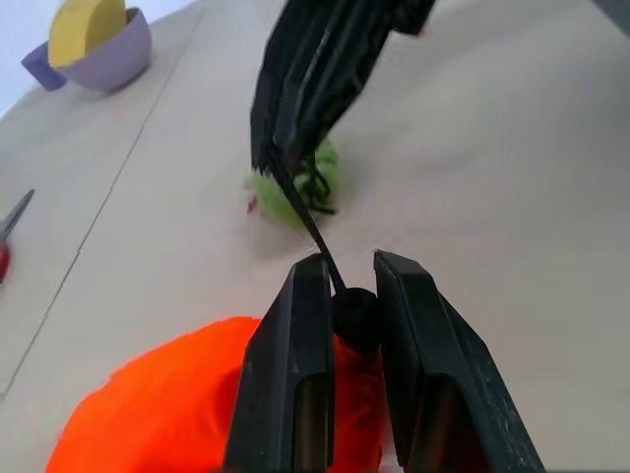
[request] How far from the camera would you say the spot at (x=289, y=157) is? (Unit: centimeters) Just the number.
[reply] 11.3
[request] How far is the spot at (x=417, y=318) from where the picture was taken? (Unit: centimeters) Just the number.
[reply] 6.9
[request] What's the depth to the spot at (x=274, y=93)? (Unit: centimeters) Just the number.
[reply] 11.4
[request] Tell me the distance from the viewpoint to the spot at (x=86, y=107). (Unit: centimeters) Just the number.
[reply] 49.7
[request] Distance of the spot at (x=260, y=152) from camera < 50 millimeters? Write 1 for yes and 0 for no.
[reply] 0
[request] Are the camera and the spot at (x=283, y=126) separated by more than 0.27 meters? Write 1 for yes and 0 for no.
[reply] 0
